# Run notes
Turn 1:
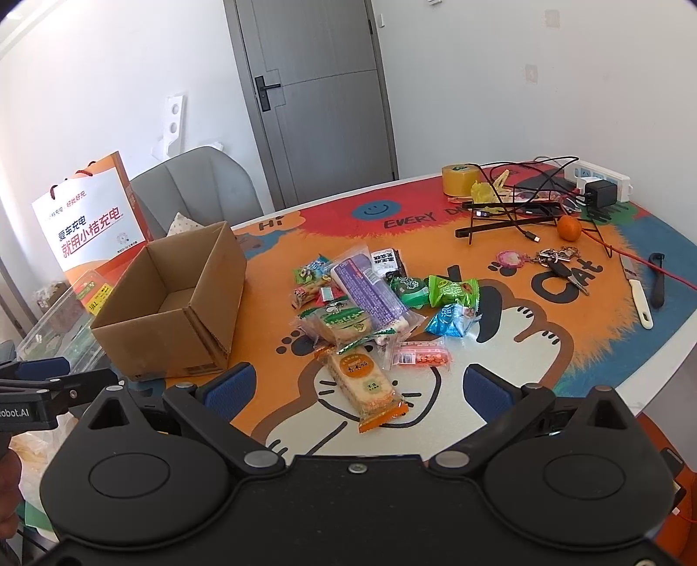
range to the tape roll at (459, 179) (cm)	58.6
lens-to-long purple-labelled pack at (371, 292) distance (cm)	35.3
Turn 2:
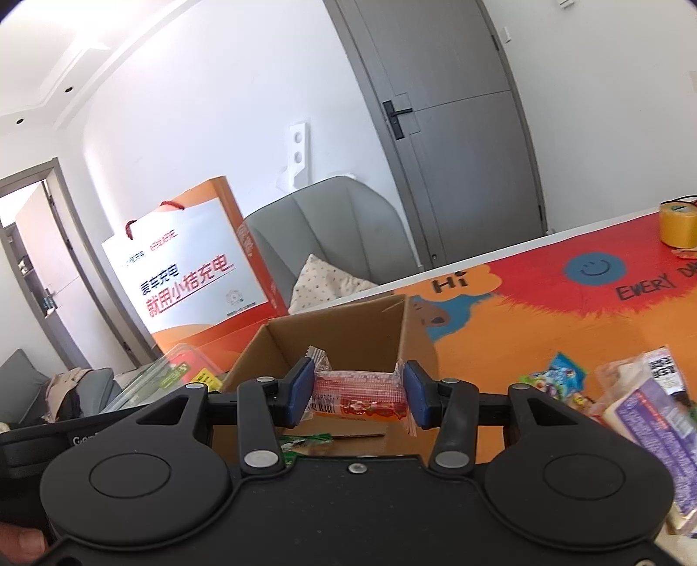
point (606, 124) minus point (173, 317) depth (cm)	39.5
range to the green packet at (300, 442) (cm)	26.0
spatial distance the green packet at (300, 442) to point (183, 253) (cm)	29.1
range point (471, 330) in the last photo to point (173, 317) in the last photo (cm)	40.4
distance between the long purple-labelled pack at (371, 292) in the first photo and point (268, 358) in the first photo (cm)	13.7
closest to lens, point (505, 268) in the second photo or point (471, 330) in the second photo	point (471, 330) in the second photo
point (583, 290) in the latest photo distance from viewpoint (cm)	33.4
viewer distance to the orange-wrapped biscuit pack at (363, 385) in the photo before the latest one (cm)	27.5
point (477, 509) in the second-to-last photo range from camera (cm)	4.2
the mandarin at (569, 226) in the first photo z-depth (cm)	41.8
